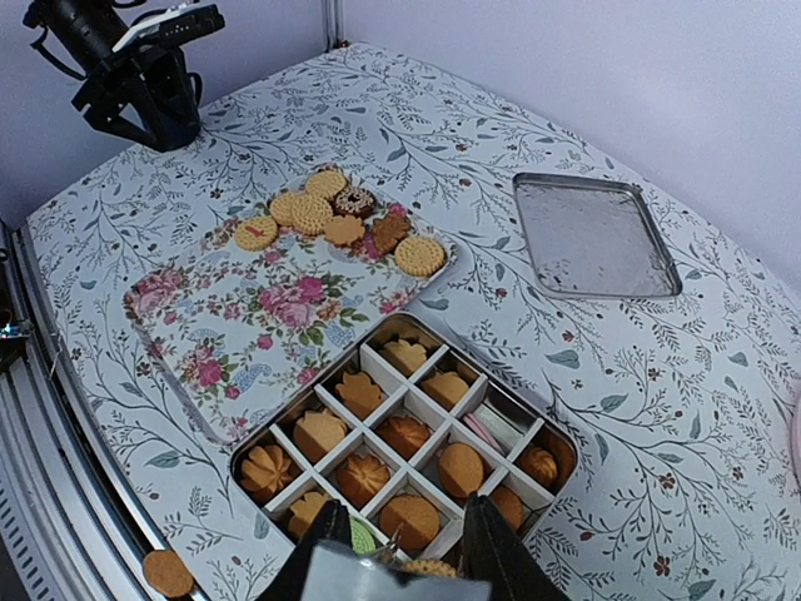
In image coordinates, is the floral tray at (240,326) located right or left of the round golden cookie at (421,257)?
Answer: left
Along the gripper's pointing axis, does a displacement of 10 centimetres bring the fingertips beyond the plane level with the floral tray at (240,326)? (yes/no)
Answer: no
